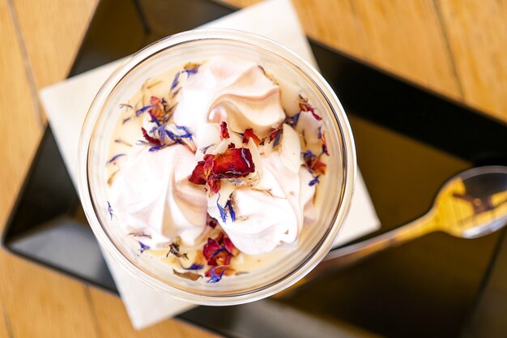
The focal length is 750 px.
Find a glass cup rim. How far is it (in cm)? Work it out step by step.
Position in the image: (237, 38)
Edges: (87, 116), (347, 208)
Span in pixels = √((347 − 87)² + (208 − 116)²) = 276 px
Physical span ≈ 9.2 cm
Distance = focal length × physical span ÷ span in pixels = 750 × 9.2 ÷ 276 = 25.0 cm
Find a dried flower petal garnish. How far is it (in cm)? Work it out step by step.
Position in the image: (223, 168)
Edges: (189, 180), (251, 157)
Span in pixels = √((251 − 189)² + (180 − 157)²) = 66 px
Physical span ≈ 1.9 cm
Distance = focal length × physical span ÷ span in pixels = 750 × 1.9 ÷ 66 = 21.6 cm
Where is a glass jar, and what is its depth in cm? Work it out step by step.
Position in the image: (325, 190)
Edges: (100, 90), (335, 238)
Span in pixels = √((335 − 100)² + (238 − 90)²) = 278 px
Physical span ≈ 9.4 cm
Distance = focal length × physical span ÷ span in pixels = 750 × 9.4 ÷ 278 = 25.4 cm
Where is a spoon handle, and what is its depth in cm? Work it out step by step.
Position in the image: (372, 246)
Edges: (296, 284), (436, 220)
Span in pixels = √((436 − 296)² + (284 − 220)²) = 154 px
Physical span ≈ 6.1 cm
Distance = focal length × physical span ÷ span in pixels = 750 × 6.1 ÷ 154 = 29.7 cm
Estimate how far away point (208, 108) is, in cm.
23.0
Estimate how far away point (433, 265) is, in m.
0.31
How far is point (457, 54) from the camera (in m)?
0.33
